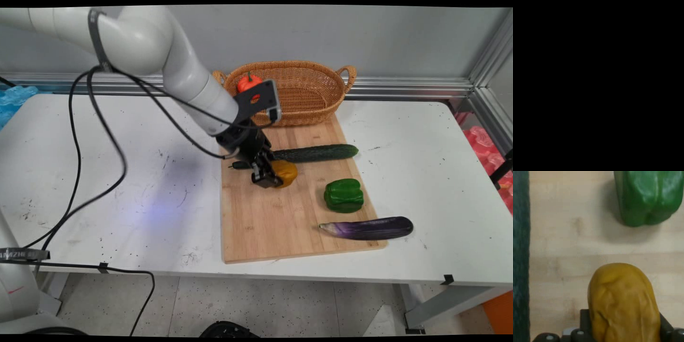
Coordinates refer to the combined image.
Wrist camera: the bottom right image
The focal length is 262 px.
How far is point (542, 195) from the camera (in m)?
0.31
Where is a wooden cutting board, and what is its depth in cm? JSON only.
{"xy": [568, 266], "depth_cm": 28.8}
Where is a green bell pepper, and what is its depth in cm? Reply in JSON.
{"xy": [649, 195], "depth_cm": 24.2}
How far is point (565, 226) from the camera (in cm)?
30.1
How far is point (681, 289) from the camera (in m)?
0.28
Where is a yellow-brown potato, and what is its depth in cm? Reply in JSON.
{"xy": [625, 310], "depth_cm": 14.9}
